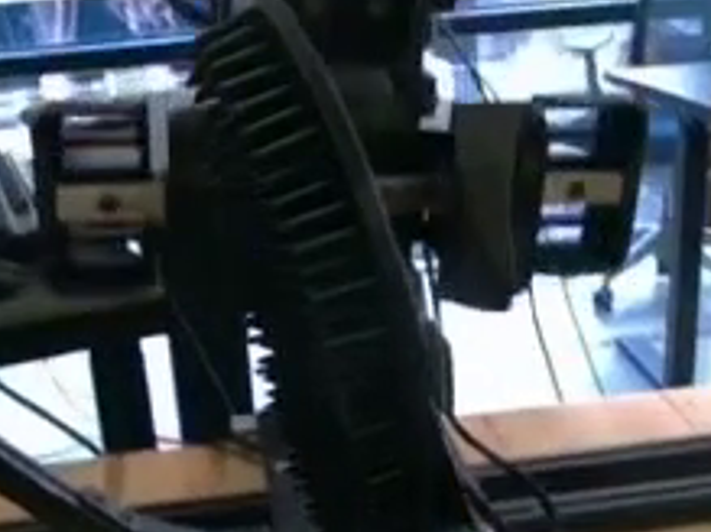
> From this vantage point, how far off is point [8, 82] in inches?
134.3 inches
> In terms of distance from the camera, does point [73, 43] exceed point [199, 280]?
yes
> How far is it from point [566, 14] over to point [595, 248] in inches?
137.0 inches
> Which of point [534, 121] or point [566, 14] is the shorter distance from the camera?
point [534, 121]
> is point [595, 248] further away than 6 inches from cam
yes
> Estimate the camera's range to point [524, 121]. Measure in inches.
12.2 inches
